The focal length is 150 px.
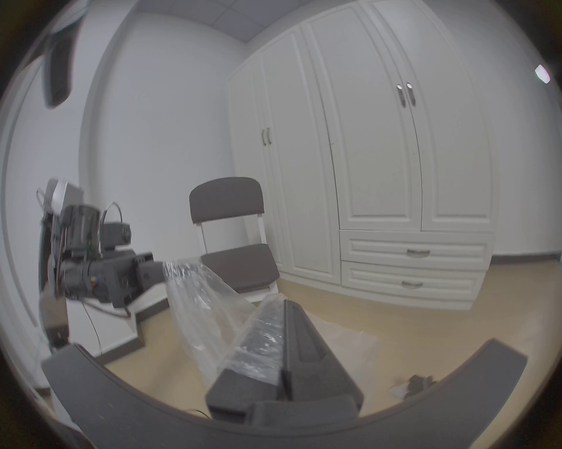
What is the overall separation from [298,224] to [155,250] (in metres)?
1.035

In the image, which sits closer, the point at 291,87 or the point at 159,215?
the point at 291,87

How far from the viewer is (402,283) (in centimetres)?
62.3

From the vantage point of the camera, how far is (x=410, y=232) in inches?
21.83

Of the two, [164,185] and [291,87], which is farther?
[164,185]

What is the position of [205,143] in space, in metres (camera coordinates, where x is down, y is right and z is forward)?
(-0.710, -0.654, 1.131)

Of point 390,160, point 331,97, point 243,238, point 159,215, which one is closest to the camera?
point 390,160

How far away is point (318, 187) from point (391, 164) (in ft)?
1.244

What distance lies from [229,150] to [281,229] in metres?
0.902

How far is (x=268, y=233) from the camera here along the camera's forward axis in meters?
1.129

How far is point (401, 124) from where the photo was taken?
1.508ft

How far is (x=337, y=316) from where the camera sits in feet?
2.370

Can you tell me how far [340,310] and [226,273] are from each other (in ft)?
2.181

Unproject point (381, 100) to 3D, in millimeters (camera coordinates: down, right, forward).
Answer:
(-546, 438, 468)

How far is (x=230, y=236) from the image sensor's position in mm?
1397

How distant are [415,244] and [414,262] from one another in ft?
0.304

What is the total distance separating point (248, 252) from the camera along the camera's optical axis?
69.4 cm

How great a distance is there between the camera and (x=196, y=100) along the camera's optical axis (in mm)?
993

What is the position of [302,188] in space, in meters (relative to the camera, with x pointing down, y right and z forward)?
(-0.207, 0.121, 0.852)

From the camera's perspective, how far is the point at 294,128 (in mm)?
770

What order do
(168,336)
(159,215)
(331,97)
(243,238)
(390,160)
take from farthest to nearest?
(243,238)
(159,215)
(168,336)
(331,97)
(390,160)

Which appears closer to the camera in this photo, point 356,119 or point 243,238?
point 356,119

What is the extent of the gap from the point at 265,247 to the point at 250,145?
0.743m
